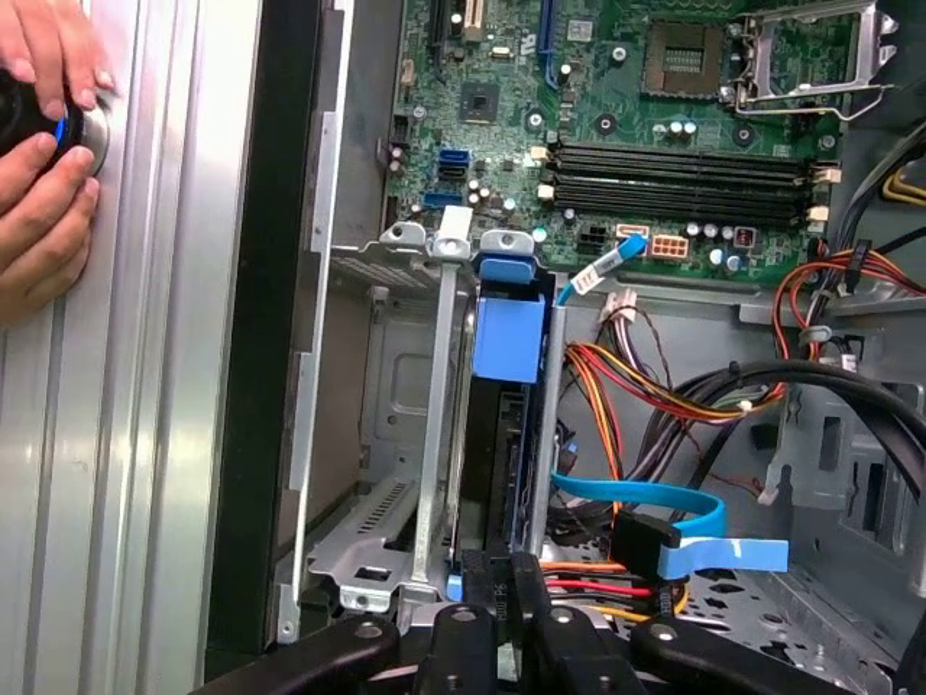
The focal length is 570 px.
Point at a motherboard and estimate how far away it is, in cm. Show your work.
Position in the image: (576, 119)
Edges: (392, 125), (838, 146)
Size in pixels = √((838 − 392)² + (146 − 125)²) = 446 px
Physical size ≈ 24.6 cm
Distance = focal length × physical size / size in pixels = 570 × 24.6 / 446 = 31.4 cm
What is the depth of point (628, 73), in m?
0.319
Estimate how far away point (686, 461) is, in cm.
33.2
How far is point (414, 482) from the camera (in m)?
0.332
